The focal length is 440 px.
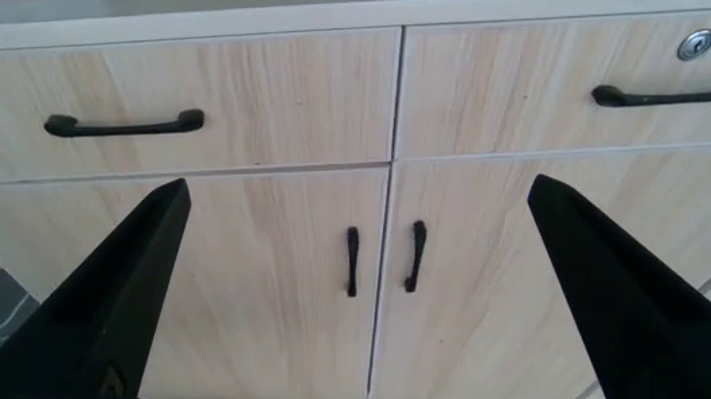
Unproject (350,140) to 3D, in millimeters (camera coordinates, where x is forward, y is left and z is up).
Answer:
(409, 6, 55)

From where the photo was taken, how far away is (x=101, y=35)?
304mm

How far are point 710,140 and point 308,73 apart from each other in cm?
44.4

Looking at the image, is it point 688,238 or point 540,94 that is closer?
point 540,94

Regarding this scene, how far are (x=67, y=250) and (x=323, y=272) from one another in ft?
1.01

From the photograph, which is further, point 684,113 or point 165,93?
point 684,113

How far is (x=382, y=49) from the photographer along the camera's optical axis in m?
0.34

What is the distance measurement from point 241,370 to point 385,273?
0.41 meters

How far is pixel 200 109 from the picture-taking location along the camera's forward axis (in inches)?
14.26

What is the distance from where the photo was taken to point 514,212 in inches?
21.05

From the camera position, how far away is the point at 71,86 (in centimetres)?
33.1

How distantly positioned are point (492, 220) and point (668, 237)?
295mm

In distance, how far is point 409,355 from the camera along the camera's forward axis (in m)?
0.86

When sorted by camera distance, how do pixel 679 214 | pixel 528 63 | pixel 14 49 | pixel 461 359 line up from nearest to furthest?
1. pixel 14 49
2. pixel 528 63
3. pixel 679 214
4. pixel 461 359

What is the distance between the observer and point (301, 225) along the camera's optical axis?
500mm

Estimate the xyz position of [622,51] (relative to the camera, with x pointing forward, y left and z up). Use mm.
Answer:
(382, -223, 124)

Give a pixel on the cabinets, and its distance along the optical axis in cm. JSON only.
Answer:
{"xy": [250, 237], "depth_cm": 50.8}

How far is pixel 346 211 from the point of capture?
1.603 feet
